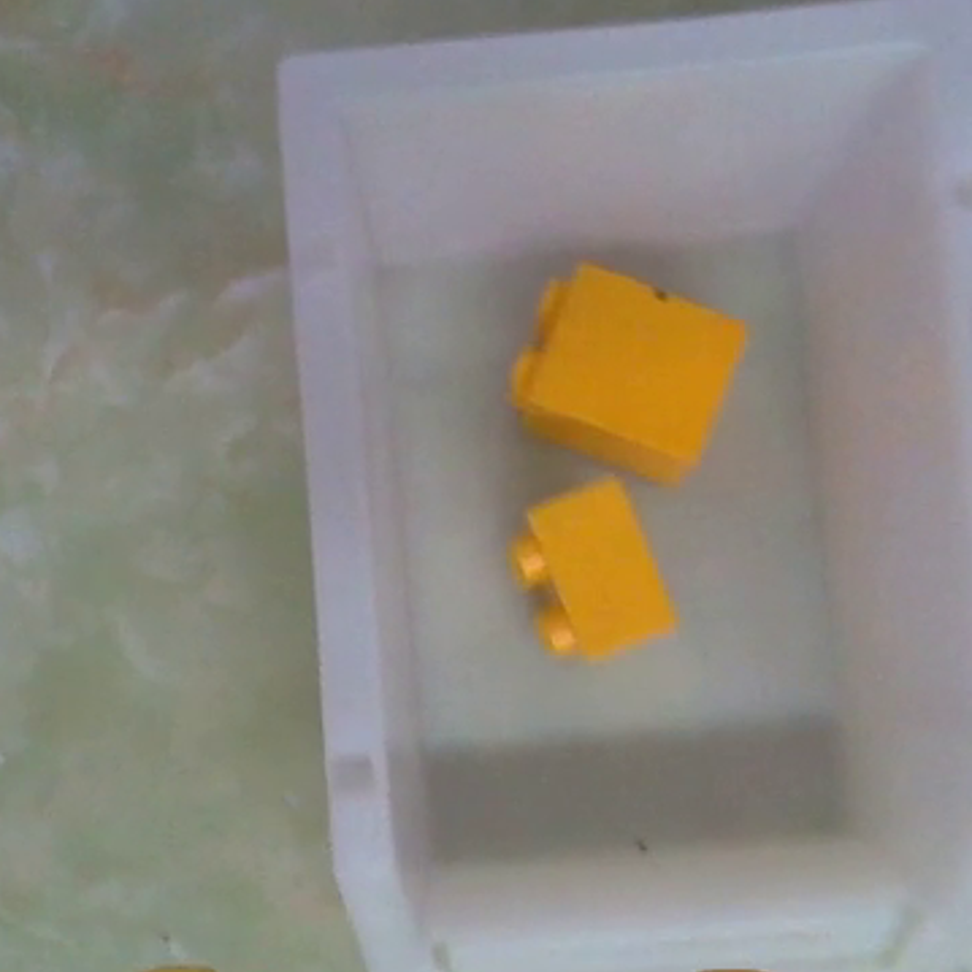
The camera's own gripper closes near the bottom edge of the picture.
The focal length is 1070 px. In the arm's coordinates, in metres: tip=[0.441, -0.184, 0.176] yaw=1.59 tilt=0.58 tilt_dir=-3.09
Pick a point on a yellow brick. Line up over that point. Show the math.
Yellow brick: pixel (624, 372)
Going straight down, the gripper lands at: (469, 795)
Gap right in the picture ≈ 0.032 m
Gap up in the picture ≈ 0.091 m
Picture right, in the arm's axes = (cos(yaw), sin(yaw)) = (cos(1.59), sin(1.59)) = (-0.019, 1.000)
Picture up, in the arm's axes = (-sin(yaw), cos(yaw)) = (-1.000, -0.019)
Move = gap right × picture right + gap up × picture up = 0.032 × (-0.019, 1.000) + 0.091 × (-1.000, -0.019) = (-0.092, 0.030) m
Goal = tip + move = (0.441, -0.184) + (-0.092, 0.030) = (0.349, -0.154) m
Length of the move = √((-0.092)² + 0.030²) = 0.097 m
Lined up to begin with (within 0.02 m)? 0.097 ≥ 0.02, so no
